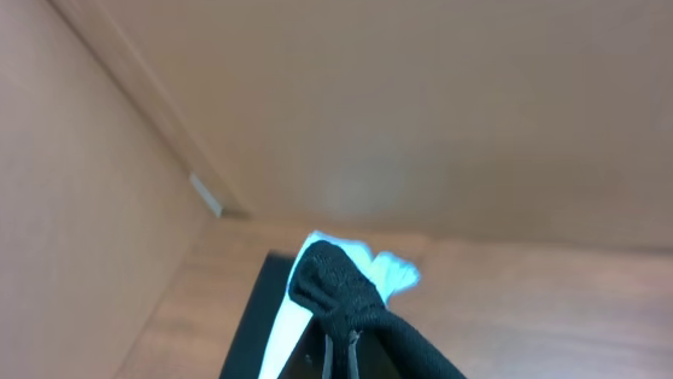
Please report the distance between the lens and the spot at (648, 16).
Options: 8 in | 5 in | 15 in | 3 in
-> 15 in
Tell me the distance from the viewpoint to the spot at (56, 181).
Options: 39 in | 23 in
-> 23 in
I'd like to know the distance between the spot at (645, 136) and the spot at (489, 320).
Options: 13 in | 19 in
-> 13 in
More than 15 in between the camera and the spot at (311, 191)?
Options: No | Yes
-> Yes
